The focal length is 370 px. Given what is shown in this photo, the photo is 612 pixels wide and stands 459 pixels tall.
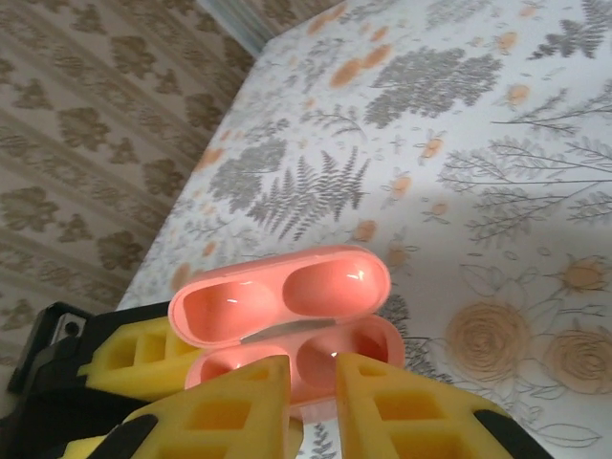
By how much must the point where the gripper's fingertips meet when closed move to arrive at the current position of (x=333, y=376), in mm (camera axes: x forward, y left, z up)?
(5, -5, -3)

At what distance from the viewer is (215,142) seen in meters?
0.594

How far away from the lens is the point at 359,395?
0.069 metres

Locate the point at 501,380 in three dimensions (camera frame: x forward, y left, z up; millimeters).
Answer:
(173, -90, -71)

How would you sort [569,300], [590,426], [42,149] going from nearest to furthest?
1. [590,426]
2. [569,300]
3. [42,149]

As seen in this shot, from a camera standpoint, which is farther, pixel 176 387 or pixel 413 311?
pixel 413 311

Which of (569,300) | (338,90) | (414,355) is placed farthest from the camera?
(338,90)

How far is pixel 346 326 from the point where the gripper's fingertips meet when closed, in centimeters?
1.6

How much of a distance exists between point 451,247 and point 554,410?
9.6 centimetres

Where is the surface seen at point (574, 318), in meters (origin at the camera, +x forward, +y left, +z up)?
(0.165, -0.119, -0.040)

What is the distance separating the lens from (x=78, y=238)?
57.1 centimetres

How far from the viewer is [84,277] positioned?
1.905 ft

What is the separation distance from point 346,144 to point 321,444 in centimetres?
24.5

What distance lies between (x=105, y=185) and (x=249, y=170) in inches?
10.95

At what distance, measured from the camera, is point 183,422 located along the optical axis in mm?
62

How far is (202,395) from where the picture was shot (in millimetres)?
71

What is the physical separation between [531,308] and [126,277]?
0.604 m

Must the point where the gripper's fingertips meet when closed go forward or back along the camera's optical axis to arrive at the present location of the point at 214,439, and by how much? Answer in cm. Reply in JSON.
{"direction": "back", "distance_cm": 3.5}

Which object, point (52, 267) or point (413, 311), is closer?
point (413, 311)

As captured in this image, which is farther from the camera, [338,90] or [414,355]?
[338,90]

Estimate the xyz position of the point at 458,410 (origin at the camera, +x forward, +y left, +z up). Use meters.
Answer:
(0.063, -0.025, -0.031)

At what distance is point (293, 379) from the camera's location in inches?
3.73

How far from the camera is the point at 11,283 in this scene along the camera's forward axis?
524mm

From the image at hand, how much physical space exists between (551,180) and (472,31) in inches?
6.73

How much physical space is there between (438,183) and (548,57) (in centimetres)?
10.7

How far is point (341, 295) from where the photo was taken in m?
0.102

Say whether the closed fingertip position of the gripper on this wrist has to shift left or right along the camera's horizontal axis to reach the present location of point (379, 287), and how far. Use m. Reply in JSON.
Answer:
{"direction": "right", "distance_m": 0.018}
